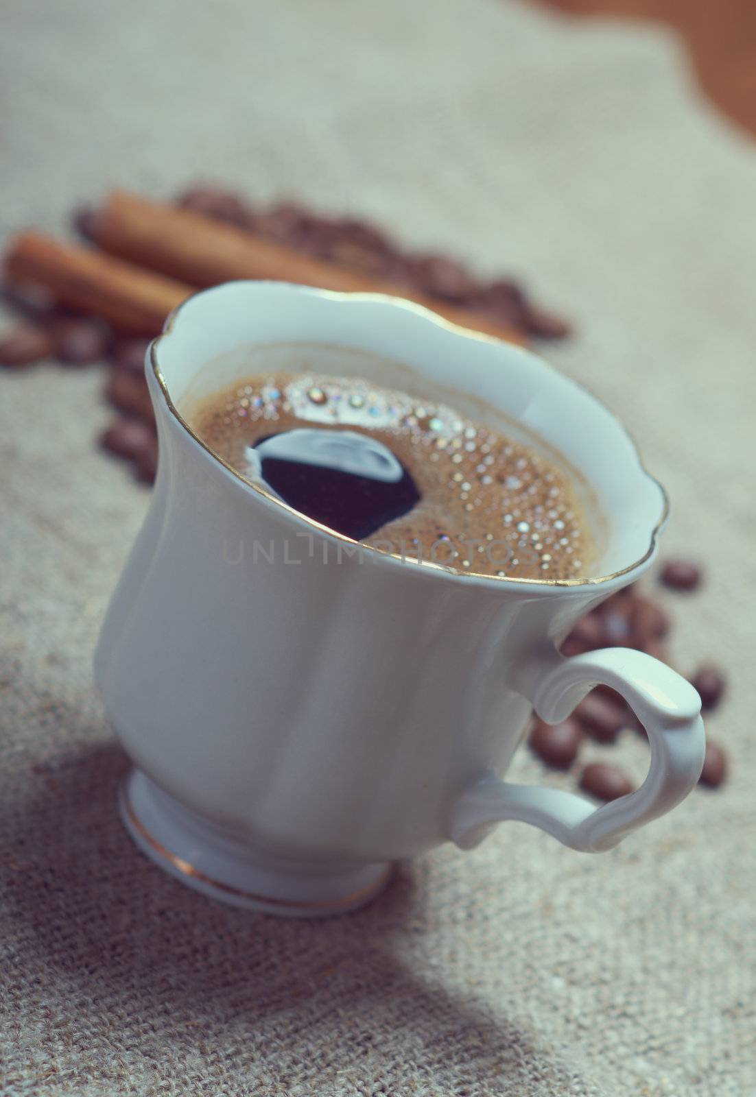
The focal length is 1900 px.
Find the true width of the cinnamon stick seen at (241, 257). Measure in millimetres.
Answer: I'd estimate 10 mm.
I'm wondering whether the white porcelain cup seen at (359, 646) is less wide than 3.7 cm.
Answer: Nope.
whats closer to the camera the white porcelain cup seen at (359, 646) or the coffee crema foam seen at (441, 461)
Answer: The white porcelain cup, it seems.
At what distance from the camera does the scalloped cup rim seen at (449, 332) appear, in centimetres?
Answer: 28.2 cm or so.
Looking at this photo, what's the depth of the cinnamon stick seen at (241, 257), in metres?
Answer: About 0.397 m from the camera.
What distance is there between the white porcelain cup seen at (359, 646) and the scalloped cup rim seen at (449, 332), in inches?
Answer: Looks like 2.4 in.
